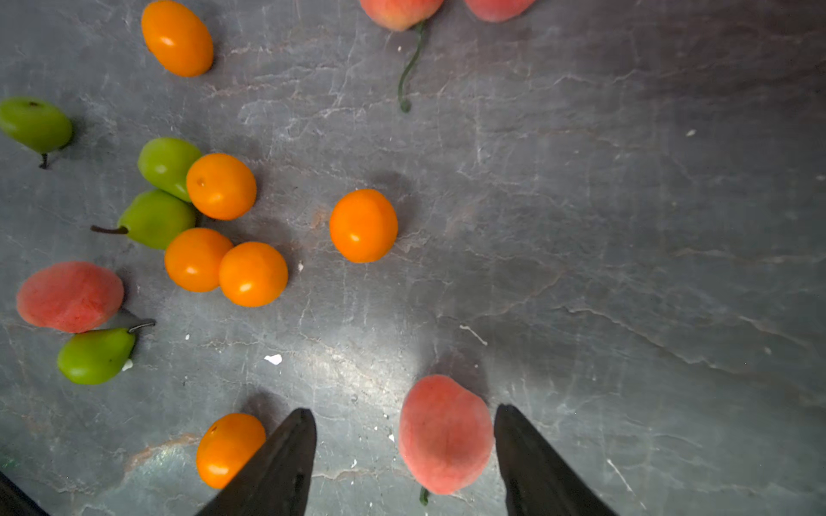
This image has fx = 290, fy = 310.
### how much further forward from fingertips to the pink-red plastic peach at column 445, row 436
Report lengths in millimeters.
Roughly 9 mm

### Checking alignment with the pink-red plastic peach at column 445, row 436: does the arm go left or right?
Right

